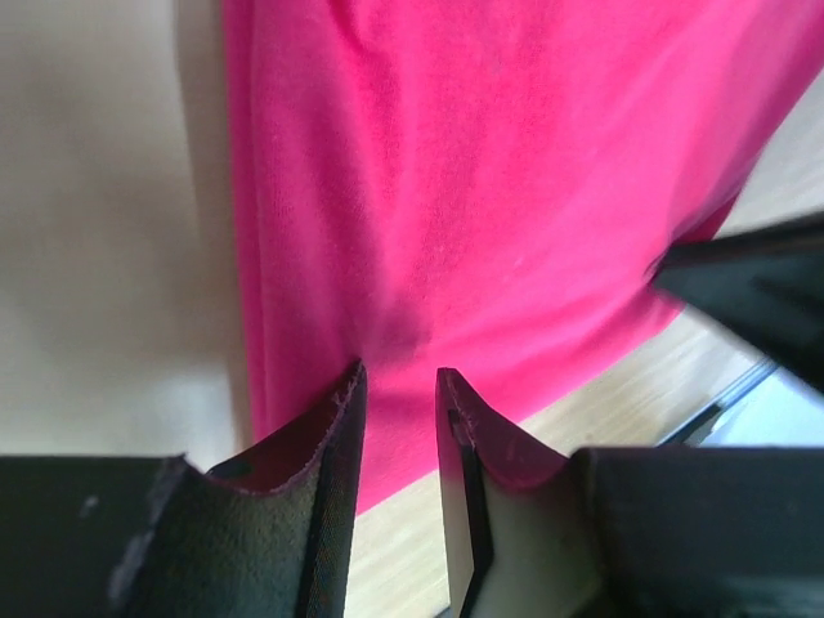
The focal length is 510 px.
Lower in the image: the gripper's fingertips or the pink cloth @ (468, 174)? the gripper's fingertips
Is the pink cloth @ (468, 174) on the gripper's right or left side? right
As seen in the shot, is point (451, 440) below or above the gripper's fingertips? below
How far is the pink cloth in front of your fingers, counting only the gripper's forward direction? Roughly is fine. 3 cm
